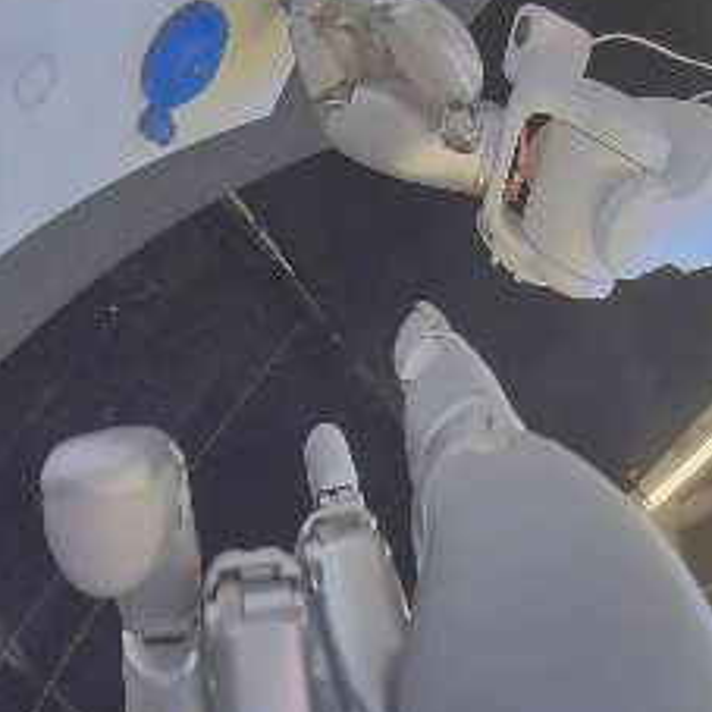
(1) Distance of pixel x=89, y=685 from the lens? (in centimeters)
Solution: 59.1 centimeters
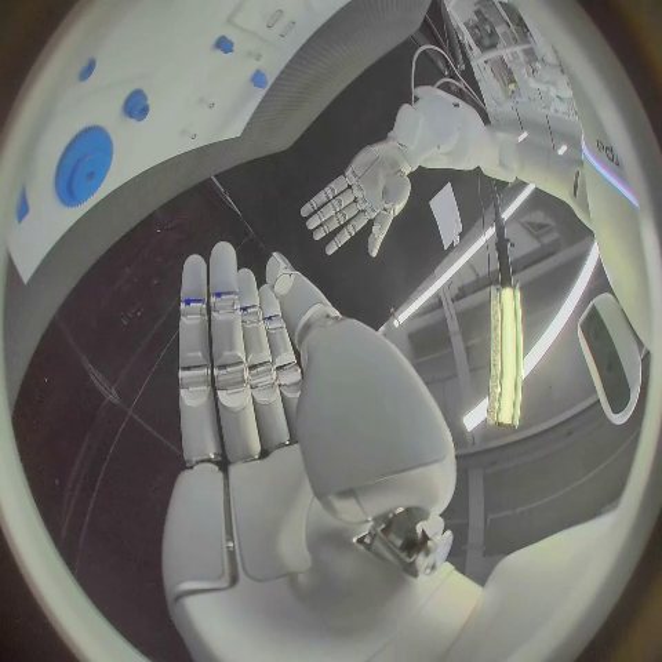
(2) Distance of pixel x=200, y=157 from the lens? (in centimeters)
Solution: 23.6 centimeters
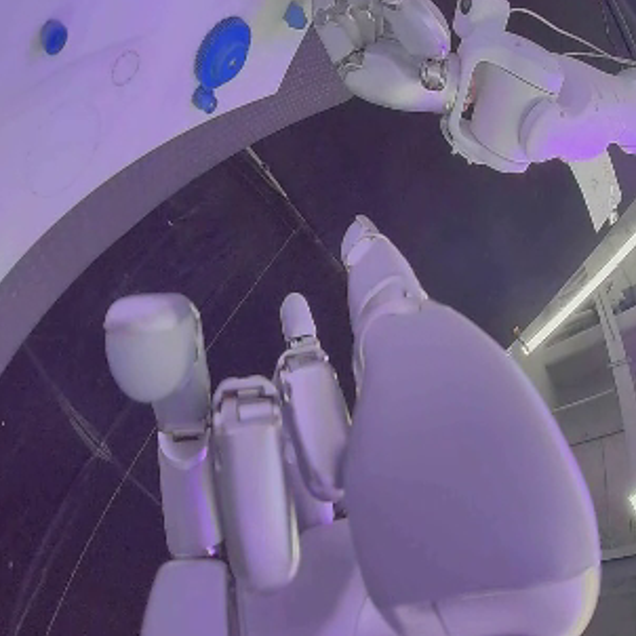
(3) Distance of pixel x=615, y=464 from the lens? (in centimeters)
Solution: 154.4 centimeters
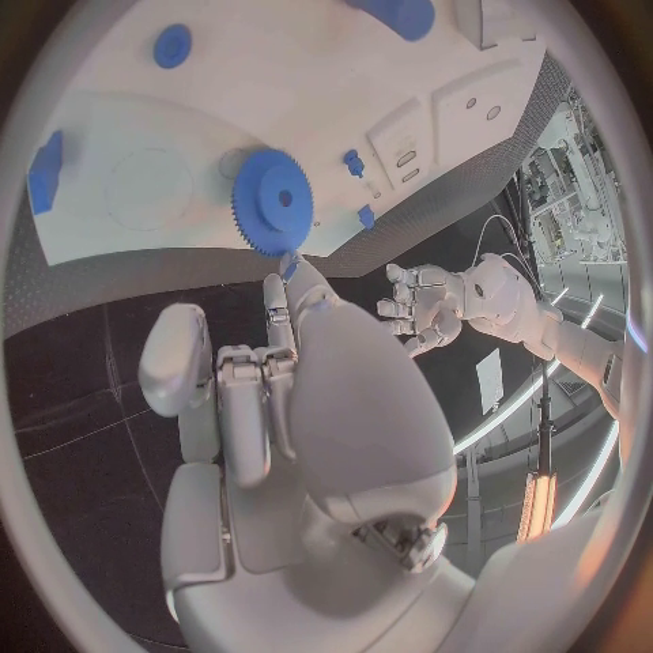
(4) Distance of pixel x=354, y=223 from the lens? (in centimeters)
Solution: 28.2 centimeters
